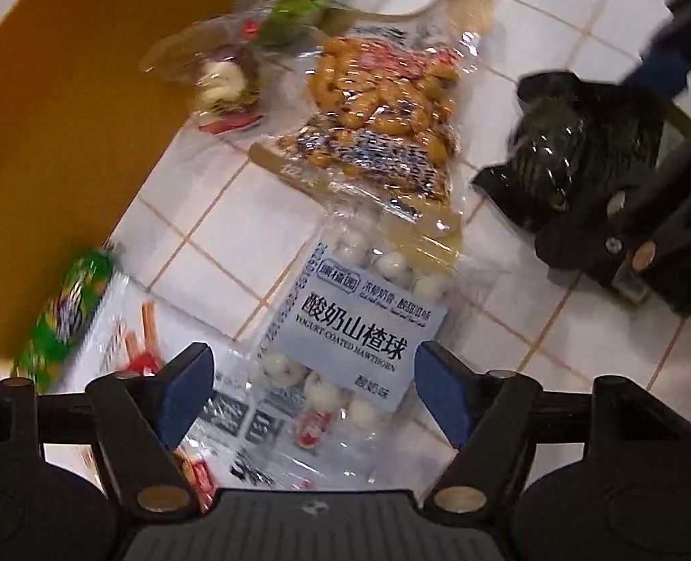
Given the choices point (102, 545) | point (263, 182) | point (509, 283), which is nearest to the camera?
point (102, 545)

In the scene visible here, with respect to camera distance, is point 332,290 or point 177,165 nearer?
point 332,290

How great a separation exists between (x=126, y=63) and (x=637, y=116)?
7.62 inches

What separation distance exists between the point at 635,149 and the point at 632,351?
73 mm

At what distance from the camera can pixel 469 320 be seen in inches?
7.08

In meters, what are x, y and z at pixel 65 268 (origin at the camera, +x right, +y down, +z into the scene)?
(-0.126, -0.003, 0.203)

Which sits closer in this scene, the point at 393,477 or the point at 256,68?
the point at 393,477

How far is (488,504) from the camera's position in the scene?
6.3 cm

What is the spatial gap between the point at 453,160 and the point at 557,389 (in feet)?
0.318

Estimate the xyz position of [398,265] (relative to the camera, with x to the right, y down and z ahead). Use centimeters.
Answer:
(1.8, -0.5, 17.3)

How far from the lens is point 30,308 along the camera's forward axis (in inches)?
7.63

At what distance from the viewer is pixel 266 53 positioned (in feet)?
0.638

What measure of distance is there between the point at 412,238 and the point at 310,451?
85 millimetres

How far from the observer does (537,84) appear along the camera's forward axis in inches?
6.68

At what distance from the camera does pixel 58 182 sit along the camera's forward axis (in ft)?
0.582

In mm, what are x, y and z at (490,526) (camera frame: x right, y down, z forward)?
(20, 33, 60)

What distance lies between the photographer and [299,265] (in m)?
0.200

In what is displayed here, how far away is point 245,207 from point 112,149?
0.064 m

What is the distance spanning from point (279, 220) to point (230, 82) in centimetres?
6.0

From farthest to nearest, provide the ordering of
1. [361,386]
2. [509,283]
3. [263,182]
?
[263,182], [509,283], [361,386]

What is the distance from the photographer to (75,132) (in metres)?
0.173

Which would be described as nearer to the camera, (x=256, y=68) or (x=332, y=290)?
(x=332, y=290)

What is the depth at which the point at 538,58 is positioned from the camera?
198mm
